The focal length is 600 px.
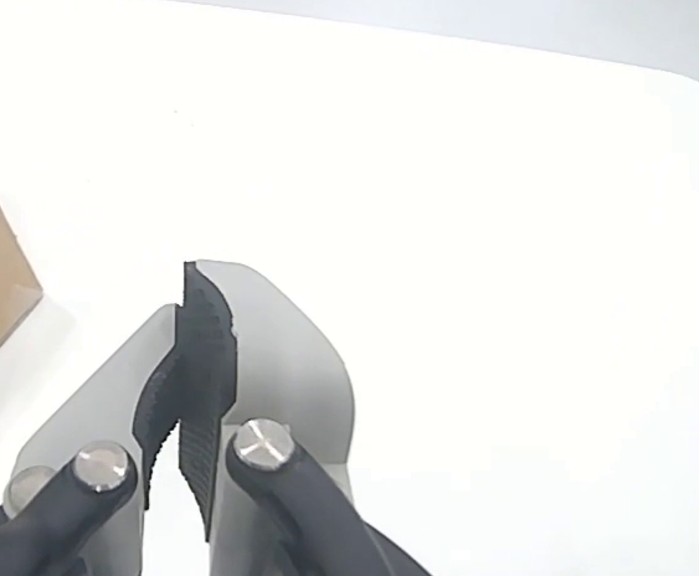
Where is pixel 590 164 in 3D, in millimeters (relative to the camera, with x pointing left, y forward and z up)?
(-153, 436, 81)

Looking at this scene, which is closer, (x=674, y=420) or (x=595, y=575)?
(x=595, y=575)

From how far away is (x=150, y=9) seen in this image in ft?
1.72

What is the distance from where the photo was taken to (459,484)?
0.977ft

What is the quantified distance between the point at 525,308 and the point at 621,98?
21.1 centimetres

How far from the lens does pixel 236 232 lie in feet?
1.24

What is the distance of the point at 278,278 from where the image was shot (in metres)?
0.36

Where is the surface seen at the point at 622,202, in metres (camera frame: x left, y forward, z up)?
(-0.165, 0.417, 0.053)

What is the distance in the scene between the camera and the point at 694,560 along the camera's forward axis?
291 mm

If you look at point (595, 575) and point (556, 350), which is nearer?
point (595, 575)

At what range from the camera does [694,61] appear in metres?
1.62

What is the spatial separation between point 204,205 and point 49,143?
0.14 m

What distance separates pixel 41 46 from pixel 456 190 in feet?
1.24

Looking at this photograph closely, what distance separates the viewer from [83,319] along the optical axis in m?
0.33

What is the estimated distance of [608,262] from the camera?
0.39 m

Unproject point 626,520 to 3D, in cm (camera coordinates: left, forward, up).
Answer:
(-12.3, 29.8, -10.5)

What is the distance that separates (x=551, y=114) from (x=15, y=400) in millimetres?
405

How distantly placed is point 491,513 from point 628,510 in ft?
0.21

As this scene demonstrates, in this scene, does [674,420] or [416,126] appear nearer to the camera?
[674,420]

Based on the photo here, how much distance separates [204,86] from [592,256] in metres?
0.30

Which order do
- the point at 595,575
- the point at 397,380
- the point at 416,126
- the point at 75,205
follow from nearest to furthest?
the point at 595,575 → the point at 397,380 → the point at 75,205 → the point at 416,126

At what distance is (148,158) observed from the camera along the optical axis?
0.41 metres

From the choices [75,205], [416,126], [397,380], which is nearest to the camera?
[397,380]
